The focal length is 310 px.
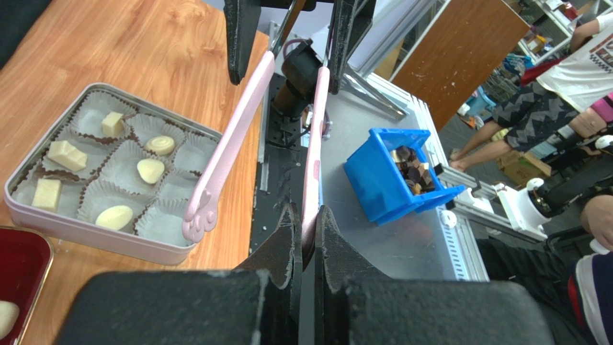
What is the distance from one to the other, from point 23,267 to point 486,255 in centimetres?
108.2

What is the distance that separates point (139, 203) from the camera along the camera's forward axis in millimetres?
372

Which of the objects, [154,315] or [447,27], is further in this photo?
[447,27]

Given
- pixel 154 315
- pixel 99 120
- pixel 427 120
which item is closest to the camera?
pixel 154 315

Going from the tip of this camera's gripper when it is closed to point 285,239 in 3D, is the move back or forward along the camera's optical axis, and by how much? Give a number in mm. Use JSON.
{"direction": "back", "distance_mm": 50}

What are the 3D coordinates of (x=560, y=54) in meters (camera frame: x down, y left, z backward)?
(-1.339, -2.764, -3.412)

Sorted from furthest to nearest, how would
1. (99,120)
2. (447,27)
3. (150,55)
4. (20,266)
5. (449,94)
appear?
(449,94) → (447,27) → (150,55) → (99,120) → (20,266)

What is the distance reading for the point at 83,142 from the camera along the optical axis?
0.368 m

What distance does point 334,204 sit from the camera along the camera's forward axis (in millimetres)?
569

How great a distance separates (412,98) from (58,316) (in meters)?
1.008

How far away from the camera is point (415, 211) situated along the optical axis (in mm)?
684

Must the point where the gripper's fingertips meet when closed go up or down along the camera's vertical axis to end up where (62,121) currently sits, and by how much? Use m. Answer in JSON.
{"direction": "up", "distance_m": 0.080}

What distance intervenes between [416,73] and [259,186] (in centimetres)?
226.5

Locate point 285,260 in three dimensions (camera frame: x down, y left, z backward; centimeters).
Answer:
(2.2, 0.7, -8.2)

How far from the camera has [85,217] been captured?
0.330 meters

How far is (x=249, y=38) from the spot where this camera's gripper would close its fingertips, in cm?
10.5

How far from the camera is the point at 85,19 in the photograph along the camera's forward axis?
19.29 inches

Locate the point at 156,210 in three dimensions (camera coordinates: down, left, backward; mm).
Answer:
(42, 188, -377)

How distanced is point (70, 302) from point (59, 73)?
0.308 m

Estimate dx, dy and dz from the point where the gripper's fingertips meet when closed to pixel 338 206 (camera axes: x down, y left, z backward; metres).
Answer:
(0.038, -0.052, -0.425)

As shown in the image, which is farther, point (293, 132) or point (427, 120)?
point (427, 120)

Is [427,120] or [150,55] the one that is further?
[427,120]

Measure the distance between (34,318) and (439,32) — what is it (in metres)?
2.525

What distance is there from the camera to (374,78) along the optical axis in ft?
3.055

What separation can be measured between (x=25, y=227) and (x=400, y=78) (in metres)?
2.495

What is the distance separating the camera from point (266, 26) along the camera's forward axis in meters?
0.785

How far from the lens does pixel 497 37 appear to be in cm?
223.6
